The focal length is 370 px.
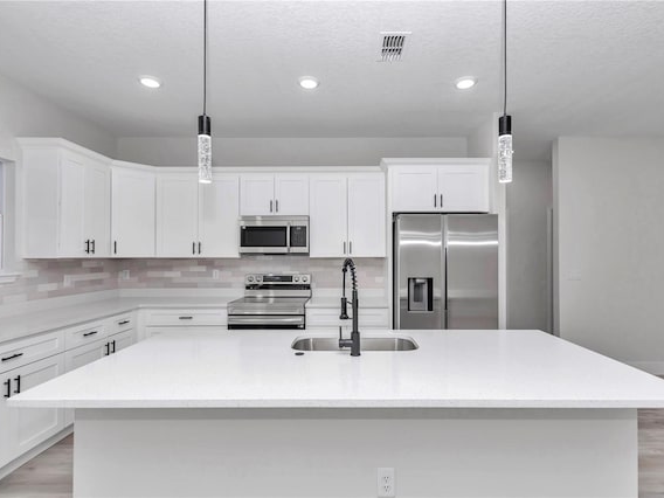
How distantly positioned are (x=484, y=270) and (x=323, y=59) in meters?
2.29

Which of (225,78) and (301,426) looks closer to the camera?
(301,426)

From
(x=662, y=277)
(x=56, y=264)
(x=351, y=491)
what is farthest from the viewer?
(x=662, y=277)

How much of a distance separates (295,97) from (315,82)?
1.17 feet

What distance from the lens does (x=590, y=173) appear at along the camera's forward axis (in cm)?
423

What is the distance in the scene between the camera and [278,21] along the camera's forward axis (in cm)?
217

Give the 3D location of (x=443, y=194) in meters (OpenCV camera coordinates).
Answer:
(1.12, -0.54, 3.63)

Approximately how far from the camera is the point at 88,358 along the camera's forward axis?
9.64ft

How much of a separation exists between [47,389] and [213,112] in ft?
9.35

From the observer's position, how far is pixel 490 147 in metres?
3.58

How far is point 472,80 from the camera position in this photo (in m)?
2.83

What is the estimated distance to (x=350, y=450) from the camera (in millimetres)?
1596

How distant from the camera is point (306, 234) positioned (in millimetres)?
3862

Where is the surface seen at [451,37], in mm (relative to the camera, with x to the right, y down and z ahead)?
(758, -1331, 2289)

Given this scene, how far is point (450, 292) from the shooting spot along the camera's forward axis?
3.39m

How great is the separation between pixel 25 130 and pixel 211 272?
6.72 feet

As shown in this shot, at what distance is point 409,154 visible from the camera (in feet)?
14.0

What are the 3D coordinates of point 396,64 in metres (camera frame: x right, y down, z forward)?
(0.47, -1.32, 2.63)

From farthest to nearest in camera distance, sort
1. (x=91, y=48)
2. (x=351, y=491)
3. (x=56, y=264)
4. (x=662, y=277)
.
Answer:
(x=662, y=277)
(x=56, y=264)
(x=91, y=48)
(x=351, y=491)

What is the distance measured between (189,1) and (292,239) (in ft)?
7.38

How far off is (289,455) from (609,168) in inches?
186

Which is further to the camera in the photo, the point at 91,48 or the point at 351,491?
the point at 91,48

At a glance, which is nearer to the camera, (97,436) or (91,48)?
(97,436)
